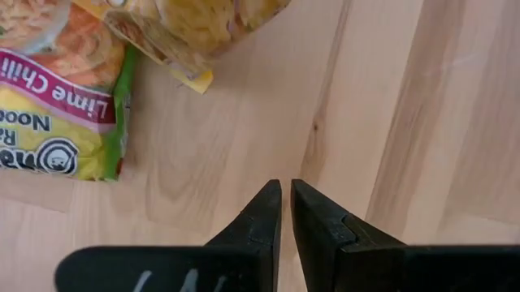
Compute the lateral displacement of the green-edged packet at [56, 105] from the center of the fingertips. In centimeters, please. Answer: For the fingers to line up with the green-edged packet at [56, 105], the hand should shift 11.6 cm to the left.
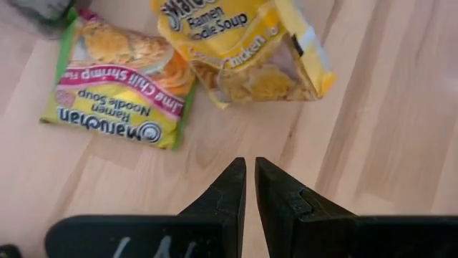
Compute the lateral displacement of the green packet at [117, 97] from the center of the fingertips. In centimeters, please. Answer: For the fingers to line up with the green packet at [117, 97], the hand should shift 11.2 cm to the left.
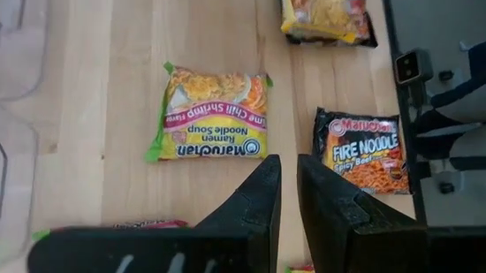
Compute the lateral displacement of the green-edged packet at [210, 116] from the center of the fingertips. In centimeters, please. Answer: For the fingers to line up with the green-edged packet at [210, 116], the hand should shift 7.1 cm to the left.
